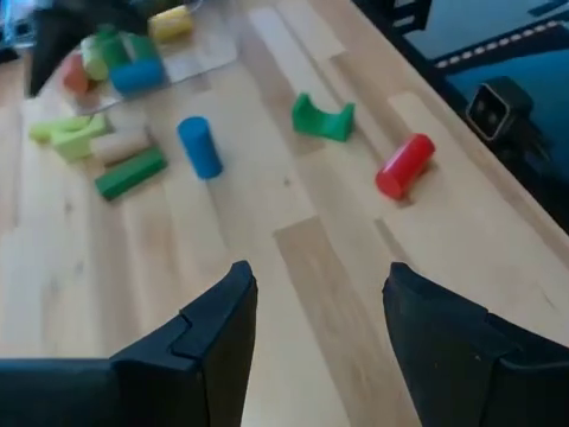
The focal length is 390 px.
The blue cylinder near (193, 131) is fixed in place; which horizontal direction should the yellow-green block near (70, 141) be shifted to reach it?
Right

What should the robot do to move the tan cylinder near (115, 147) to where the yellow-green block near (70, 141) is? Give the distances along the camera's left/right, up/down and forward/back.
5.2 cm left / 0.8 cm up / 0.6 cm forward

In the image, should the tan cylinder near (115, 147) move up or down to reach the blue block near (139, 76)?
Up

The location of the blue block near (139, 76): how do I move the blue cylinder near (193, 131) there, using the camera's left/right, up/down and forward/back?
9.5 cm left / 9.4 cm up / 11.6 cm forward

